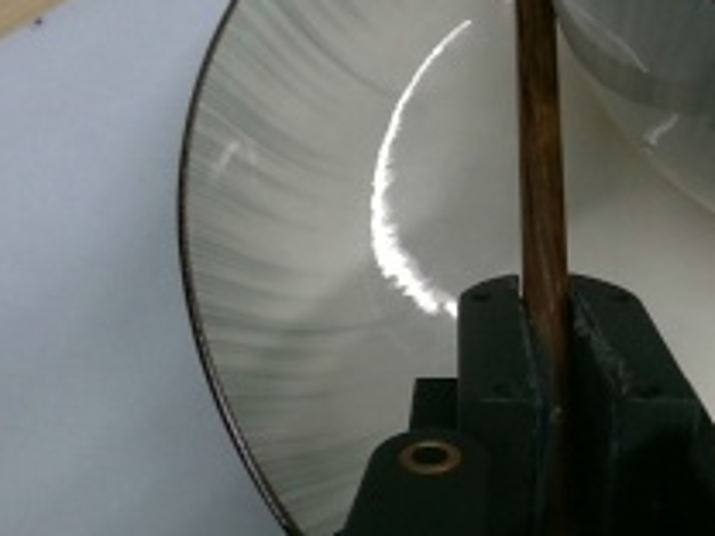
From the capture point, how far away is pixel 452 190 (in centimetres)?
13.9

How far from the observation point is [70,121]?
0.531ft

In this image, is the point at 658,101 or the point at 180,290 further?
the point at 180,290

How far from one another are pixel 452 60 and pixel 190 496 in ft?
0.307

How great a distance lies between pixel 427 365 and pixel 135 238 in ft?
0.204

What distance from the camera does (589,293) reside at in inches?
3.61

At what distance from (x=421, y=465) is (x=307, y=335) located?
0.055 metres

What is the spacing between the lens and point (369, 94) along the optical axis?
14.3cm

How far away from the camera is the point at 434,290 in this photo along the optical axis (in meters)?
0.131

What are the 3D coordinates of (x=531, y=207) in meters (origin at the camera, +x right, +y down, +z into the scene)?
(0.023, -0.008, 0.099)

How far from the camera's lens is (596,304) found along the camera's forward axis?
89mm

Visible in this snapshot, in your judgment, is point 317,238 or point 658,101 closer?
point 658,101

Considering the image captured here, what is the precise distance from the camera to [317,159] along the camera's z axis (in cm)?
13.4

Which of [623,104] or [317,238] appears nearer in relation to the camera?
[623,104]

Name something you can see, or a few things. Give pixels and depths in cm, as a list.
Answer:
- thin brown chopstick (531, 87): 10.3 cm

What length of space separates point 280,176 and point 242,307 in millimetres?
26

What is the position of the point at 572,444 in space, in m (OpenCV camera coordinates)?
(0.025, 0.021, 0.083)

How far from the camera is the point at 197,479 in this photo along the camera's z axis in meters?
0.130
